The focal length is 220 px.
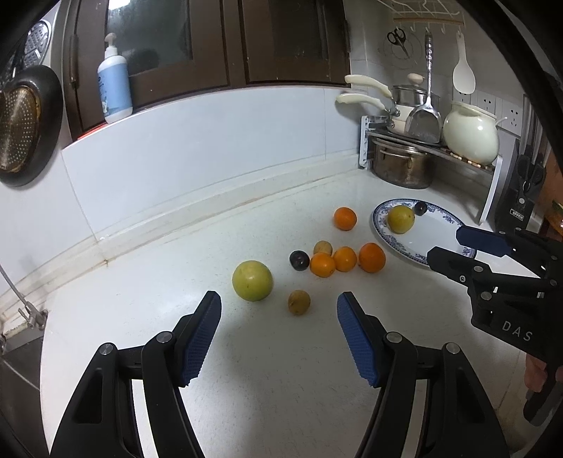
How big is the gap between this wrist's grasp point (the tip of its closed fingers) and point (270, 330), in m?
0.12

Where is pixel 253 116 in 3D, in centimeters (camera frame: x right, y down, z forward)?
(-5.4, -24.6, 38.6)

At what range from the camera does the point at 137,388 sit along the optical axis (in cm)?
15.6

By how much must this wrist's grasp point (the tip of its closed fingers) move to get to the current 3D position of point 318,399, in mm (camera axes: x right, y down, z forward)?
(36, 112, 26)

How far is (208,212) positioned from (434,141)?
553mm

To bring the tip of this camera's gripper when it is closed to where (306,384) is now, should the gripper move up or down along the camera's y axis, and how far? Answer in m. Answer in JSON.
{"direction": "down", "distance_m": 0.102}

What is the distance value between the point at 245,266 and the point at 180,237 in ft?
0.67

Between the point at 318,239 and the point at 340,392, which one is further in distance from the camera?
the point at 318,239

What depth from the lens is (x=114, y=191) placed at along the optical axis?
305 millimetres

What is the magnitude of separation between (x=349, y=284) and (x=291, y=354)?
118 mm

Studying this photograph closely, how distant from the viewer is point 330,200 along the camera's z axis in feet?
1.47

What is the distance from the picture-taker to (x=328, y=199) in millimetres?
457

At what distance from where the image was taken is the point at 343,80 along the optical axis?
1.668 ft

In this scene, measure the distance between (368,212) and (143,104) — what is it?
1.651 feet

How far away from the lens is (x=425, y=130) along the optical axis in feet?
1.26

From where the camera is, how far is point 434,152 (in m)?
0.37

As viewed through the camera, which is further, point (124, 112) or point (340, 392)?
point (124, 112)

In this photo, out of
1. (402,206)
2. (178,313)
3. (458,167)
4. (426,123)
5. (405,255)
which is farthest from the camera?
(458,167)

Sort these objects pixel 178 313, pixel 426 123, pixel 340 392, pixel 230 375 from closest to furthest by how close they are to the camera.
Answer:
1. pixel 340 392
2. pixel 230 375
3. pixel 178 313
4. pixel 426 123

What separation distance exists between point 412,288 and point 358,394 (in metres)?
0.16

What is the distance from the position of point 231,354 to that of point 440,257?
0.694 ft

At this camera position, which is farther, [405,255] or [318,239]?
[318,239]

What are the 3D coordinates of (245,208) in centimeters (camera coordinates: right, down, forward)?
(-7.2, -6.4, 44.6)

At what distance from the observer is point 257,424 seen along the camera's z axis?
139 millimetres

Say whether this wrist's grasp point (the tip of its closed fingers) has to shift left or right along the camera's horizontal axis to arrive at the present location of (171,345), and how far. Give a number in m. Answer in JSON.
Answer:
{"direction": "left", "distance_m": 0.039}

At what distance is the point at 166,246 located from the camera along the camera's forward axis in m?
0.36

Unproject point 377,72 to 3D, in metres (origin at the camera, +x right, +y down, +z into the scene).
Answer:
(0.297, -0.505, 0.462)
